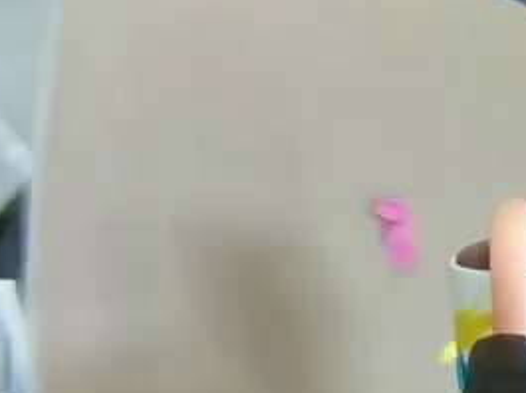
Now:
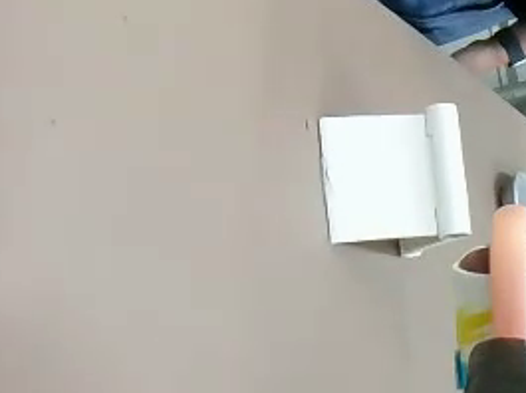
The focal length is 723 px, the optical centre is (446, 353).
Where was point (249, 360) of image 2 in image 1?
out of view
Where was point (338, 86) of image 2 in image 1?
out of view
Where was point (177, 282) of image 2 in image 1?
out of view
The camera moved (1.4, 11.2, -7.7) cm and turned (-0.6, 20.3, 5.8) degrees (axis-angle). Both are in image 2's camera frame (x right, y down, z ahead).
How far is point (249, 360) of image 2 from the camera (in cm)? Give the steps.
In image 1: out of view, so can't triangulate
Depth by eye ≈ 44.9 cm
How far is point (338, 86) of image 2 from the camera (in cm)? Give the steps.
In image 1: out of view, so can't triangulate
Depth by eye ≈ 58.2 cm
